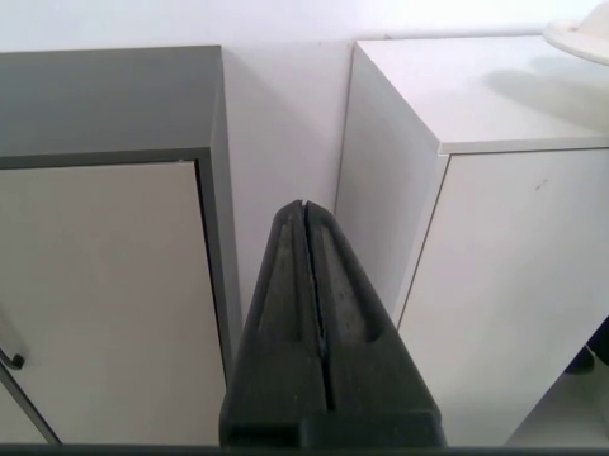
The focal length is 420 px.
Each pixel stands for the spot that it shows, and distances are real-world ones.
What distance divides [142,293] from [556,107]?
0.329 meters

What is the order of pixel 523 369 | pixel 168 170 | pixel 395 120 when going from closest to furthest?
1. pixel 168 170
2. pixel 395 120
3. pixel 523 369

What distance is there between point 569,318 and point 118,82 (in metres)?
0.483

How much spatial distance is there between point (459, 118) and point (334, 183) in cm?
30.8

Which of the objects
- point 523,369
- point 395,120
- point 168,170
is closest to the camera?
point 168,170

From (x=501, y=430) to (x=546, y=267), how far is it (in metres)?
0.396

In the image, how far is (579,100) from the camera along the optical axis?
12.06 inches

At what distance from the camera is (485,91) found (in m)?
0.318

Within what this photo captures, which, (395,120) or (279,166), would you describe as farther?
(279,166)

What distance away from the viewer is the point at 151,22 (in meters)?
0.410

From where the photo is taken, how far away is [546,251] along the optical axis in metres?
0.348

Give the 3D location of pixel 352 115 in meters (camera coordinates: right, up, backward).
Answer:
(0.053, 0.127, -0.478)

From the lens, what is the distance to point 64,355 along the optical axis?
1.211 feet

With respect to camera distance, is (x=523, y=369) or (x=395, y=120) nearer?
(x=395, y=120)

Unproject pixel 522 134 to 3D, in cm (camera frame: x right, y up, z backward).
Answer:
(13.2, 5.7, -26.4)

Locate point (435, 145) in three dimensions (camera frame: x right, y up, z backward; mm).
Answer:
(79, 50, -259)

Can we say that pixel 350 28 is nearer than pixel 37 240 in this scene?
No

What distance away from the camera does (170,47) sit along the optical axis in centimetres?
42.1

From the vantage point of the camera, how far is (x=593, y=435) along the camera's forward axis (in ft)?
2.507

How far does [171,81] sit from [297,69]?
0.555ft

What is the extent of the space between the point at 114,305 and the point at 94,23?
0.946 feet

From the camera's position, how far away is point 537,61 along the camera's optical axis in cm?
38.4

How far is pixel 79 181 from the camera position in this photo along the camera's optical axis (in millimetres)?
246
